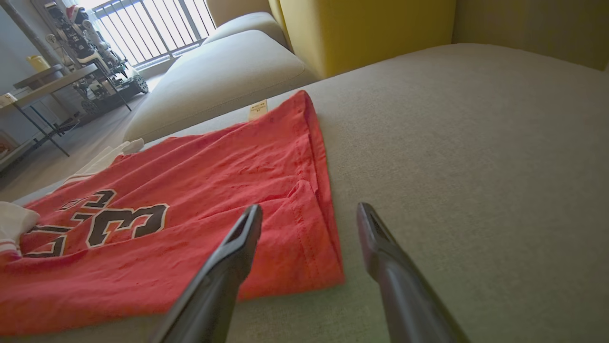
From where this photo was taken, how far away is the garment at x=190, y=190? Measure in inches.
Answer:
Roughly 9.0 in
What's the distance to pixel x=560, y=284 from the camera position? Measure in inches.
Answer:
Roughly 4.4 in
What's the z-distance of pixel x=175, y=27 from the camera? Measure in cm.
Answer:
Roughly 281.3 cm
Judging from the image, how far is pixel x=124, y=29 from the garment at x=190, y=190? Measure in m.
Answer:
Roughly 3.661 m
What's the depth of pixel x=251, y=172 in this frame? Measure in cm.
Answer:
Roughly 22.5 cm
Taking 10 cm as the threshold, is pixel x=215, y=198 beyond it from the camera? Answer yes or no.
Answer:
Yes
